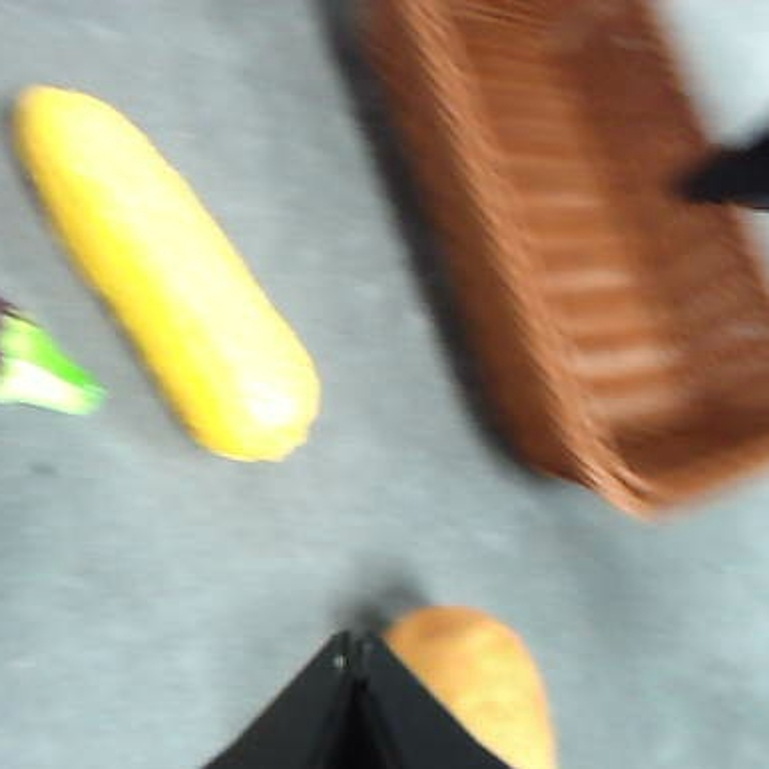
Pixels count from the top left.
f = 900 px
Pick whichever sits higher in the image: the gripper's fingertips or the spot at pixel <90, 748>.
the gripper's fingertips
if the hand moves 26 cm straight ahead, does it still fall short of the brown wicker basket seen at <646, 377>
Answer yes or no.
yes
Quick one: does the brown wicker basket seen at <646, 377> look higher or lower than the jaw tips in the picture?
higher
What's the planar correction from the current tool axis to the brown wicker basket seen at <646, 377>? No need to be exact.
right by 15 cm, down by 5 cm
